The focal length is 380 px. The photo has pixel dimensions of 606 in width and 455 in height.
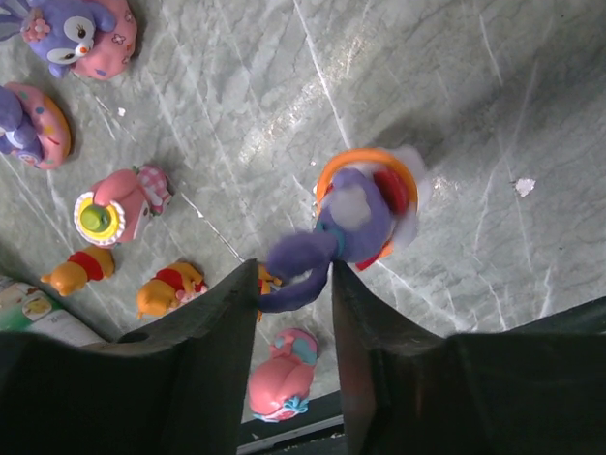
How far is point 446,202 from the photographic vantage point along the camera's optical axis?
0.198 meters

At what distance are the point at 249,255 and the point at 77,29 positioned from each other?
16.0cm

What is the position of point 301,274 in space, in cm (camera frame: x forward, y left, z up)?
(13.6, 0.0, -1.7)

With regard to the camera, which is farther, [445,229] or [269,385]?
[269,385]

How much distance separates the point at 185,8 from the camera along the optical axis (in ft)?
0.666

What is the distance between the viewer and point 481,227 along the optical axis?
0.648 ft

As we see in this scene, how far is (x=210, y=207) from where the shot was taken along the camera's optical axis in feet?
0.852

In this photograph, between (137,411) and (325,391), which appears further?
(325,391)

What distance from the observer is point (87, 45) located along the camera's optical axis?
0.194 m

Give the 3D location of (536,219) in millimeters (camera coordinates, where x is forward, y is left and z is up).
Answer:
(185, -116, 4)

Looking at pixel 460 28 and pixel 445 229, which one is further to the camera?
pixel 445 229

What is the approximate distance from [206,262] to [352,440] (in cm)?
22.0

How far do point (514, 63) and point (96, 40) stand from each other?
20.6 centimetres

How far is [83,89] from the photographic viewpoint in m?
0.255

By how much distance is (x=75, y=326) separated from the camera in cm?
36.8

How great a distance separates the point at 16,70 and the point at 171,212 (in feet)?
0.486

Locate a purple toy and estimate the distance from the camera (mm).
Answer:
(357, 215), 141 mm

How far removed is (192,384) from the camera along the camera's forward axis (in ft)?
0.230
